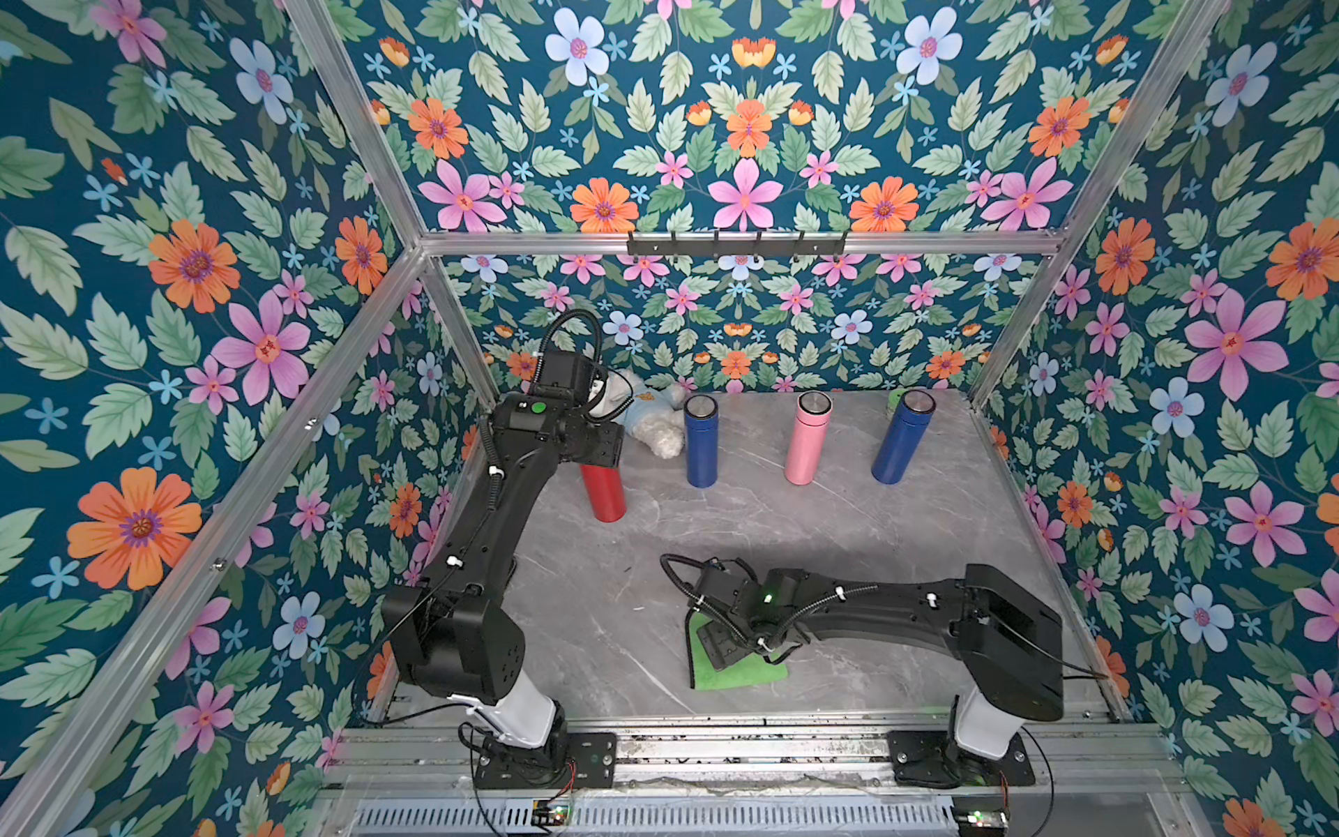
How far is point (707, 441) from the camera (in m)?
0.975
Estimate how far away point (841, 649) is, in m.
0.854
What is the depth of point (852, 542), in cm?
98.1
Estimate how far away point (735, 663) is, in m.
0.724
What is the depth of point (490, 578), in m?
0.460
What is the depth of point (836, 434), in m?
1.158
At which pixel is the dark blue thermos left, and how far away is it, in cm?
(701, 434), 94.8 cm
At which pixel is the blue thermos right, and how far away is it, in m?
(904, 434), 0.977 m
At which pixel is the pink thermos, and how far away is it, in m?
(807, 434), 0.950 m
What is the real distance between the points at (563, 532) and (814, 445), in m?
0.518
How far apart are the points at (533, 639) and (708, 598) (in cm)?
40.6
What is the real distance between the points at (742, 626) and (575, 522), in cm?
49.8
